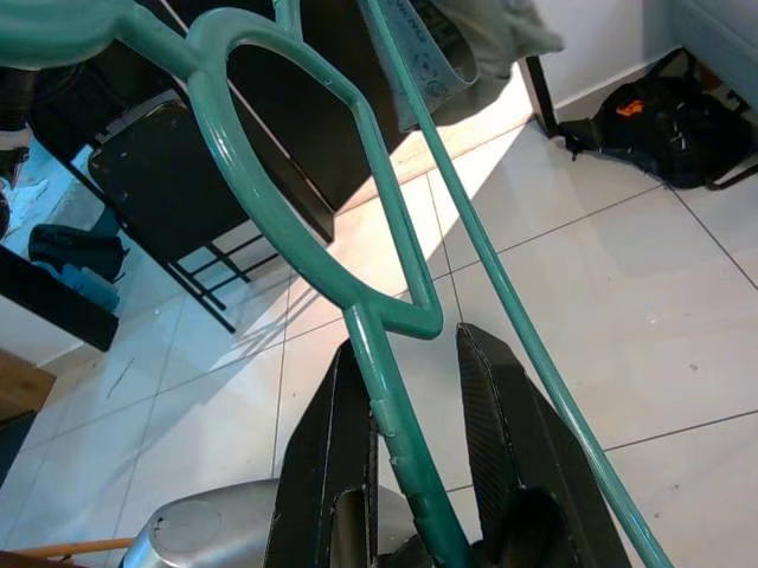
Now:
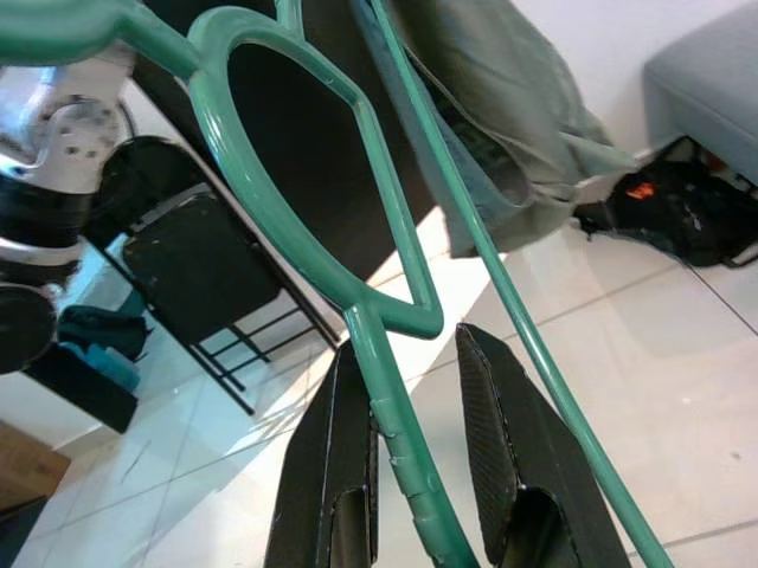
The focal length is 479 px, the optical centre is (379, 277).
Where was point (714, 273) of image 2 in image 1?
[695, 195]
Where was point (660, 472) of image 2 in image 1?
[623, 384]
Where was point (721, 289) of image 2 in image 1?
[700, 211]
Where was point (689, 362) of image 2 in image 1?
[661, 282]
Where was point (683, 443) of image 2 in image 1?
[648, 357]
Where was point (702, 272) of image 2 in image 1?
[683, 194]
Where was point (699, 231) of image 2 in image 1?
[684, 151]
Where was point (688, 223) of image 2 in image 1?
[675, 143]
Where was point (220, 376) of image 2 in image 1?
[200, 295]
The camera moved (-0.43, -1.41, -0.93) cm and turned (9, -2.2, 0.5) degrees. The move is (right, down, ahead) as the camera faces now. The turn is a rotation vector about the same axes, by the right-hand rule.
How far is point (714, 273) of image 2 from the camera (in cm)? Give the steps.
In image 1: (695, 195)
Lens distortion: small
Without the rotation = (695, 195) rotated by (-9, 2.2, -0.5) degrees = (717, 267)
Parallax in y = 267 − 273 = -6 px, too small to triangulate
Estimated depth ≈ 94.8 cm
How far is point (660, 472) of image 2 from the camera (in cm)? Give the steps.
In image 1: (623, 384)
Lens distortion: small
Without the rotation = (623, 384) rotated by (-9, 2.2, -0.5) degrees = (661, 467)
Parallax in y = 467 − 472 = -5 px, too small to triangulate
Estimated depth ≈ 81.8 cm
